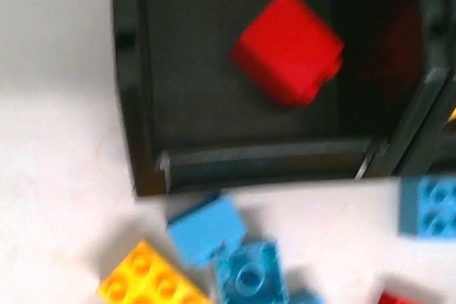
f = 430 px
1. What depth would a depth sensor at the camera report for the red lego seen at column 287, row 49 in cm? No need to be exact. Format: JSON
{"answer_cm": 20}
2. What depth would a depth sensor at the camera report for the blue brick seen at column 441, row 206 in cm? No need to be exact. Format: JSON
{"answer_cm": 22}
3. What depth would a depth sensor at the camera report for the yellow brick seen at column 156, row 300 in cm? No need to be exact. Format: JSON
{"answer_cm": 20}
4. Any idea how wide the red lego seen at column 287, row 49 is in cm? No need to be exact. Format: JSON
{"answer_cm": 4}
